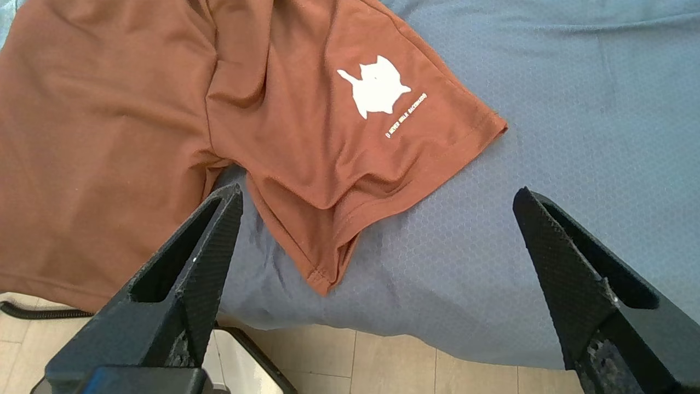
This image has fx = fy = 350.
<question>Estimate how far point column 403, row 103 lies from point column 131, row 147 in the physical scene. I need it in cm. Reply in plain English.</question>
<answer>roughly 23.9 centimeters</answer>
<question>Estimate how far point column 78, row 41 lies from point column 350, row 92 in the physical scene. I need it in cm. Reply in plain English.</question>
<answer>roughly 27.2 centimeters</answer>
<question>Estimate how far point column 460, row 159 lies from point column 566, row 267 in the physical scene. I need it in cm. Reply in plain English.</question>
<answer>roughly 22.4 centimeters</answer>
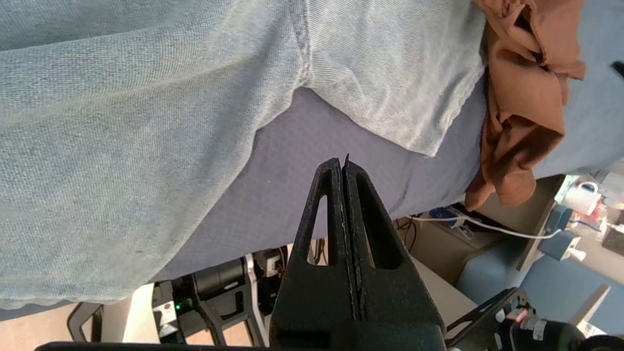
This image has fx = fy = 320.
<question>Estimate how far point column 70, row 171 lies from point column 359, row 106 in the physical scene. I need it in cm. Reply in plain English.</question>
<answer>roughly 20.0 centimeters</answer>
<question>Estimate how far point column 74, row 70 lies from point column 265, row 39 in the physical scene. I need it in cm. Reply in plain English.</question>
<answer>roughly 9.5 centimeters</answer>
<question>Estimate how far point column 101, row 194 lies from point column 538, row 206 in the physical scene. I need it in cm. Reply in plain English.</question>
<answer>roughly 139.7 centimeters</answer>
